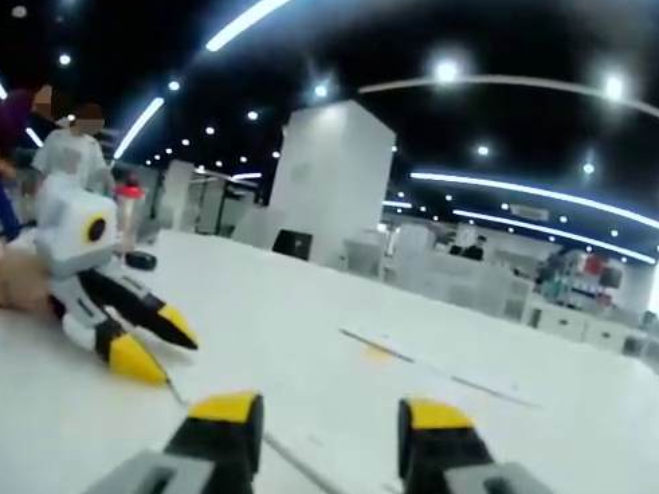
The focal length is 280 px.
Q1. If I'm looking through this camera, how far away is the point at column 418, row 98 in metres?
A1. 3.09

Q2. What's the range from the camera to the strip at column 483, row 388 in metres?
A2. 0.27

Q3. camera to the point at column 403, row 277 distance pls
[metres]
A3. 1.12

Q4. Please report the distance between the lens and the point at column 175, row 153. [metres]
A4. 5.04

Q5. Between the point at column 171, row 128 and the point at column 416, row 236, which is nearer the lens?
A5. point at column 416, row 236

